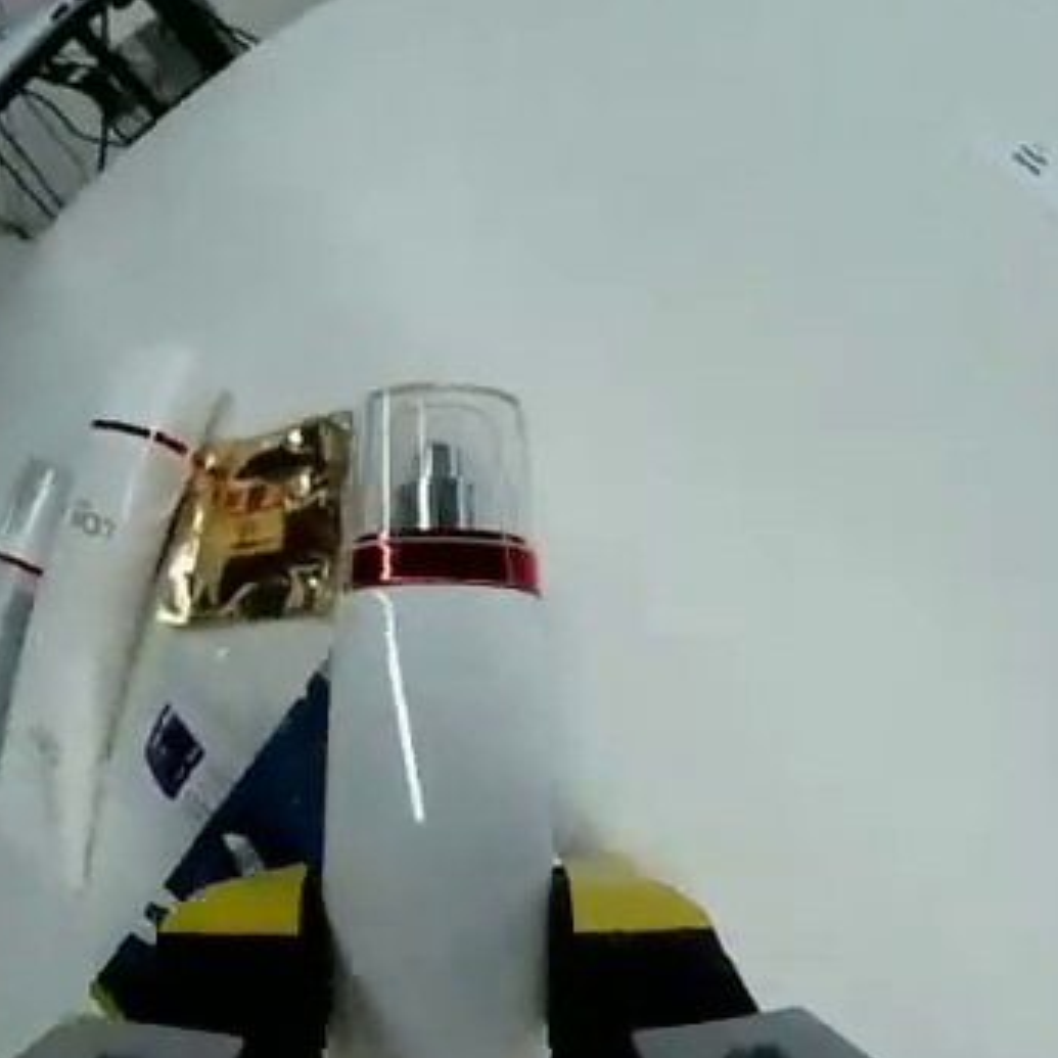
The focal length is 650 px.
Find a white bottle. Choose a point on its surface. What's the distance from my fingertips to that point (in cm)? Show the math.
Where the fingertips would meet: at (494, 850), depth ≈ 12.8 cm
White bottle: at (440, 719), depth ≈ 9.5 cm
Ahead = object depth − fingertip depth = 9.5 − 12.8 = -3.3 cm
Right of the fingertips ≈ -1.1 cm
Down from the fingertips ≈ -3.5 cm
Distance = √(ahead² + right² + down²) = √((-3.3)² + (-1.1)² + (-3.5)²) = 4.9 cm
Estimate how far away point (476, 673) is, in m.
0.098
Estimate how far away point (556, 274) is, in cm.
18.2
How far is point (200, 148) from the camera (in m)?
0.312
